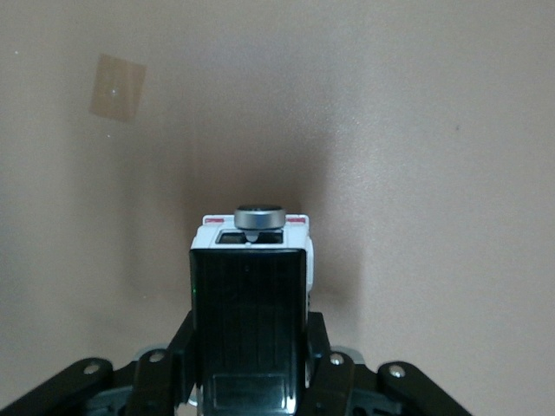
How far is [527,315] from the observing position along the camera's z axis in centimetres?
17.9

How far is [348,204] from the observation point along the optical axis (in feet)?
0.557

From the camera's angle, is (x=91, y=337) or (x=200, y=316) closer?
(x=200, y=316)

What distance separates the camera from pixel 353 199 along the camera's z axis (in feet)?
0.556

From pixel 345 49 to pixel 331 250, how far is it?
9.8cm

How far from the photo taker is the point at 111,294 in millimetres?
175

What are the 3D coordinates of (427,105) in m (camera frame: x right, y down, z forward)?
(0.072, -0.051, 0.164)

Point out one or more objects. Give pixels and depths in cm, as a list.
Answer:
- white jeep toy [253,227]: 13.2 cm

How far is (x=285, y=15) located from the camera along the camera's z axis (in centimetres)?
15.7

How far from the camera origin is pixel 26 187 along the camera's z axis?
0.167m

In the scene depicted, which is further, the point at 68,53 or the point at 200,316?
the point at 68,53

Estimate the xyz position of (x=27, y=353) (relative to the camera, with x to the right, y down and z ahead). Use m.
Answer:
(-0.136, 0.078, 0.179)

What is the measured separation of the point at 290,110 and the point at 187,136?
2.05 inches

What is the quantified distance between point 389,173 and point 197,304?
11.0 cm

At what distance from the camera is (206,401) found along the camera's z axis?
12.7 cm

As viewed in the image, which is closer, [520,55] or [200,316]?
[200,316]

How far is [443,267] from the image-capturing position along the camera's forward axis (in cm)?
17.5

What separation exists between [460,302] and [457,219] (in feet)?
0.147
